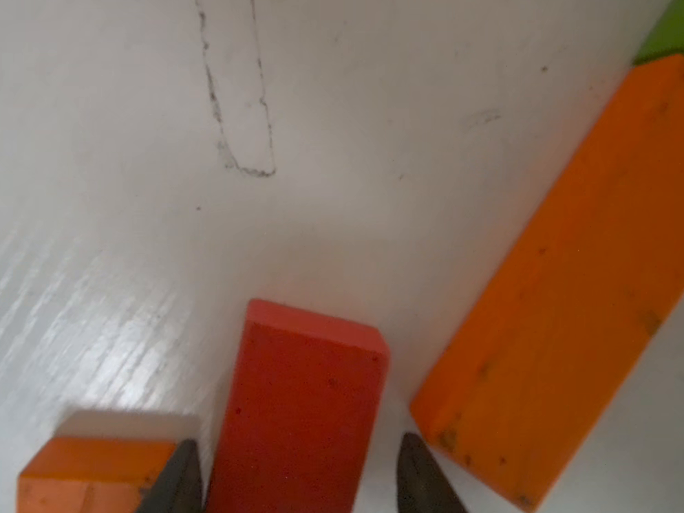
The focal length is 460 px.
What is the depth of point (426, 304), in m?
0.106
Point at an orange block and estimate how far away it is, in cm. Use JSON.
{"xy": [674, 156], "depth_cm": 8.8}
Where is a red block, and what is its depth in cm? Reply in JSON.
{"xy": [311, 365], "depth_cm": 8.6}
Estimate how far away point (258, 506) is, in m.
0.087
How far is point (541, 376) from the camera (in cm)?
9.2
